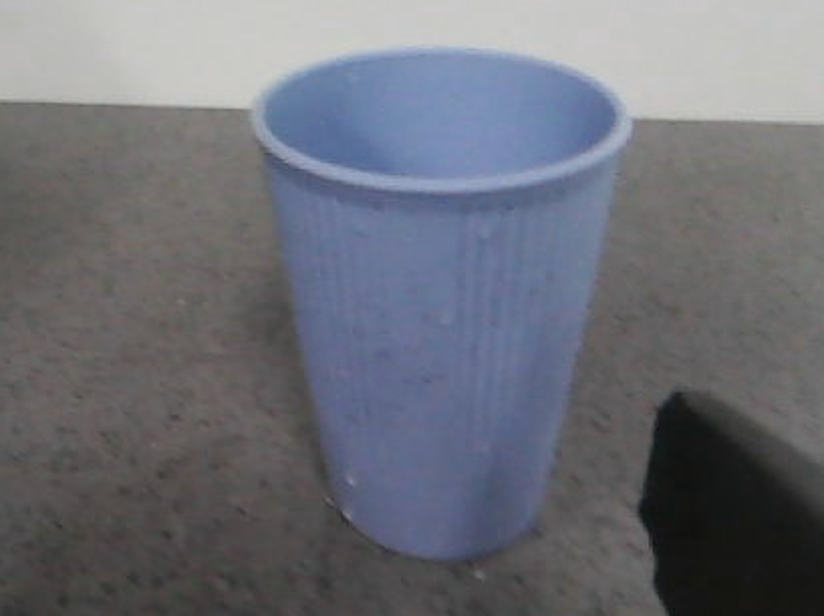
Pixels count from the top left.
Can you estimate how wide the pale blue ribbed cup actually is? Answer: Approximately 6.9 centimetres
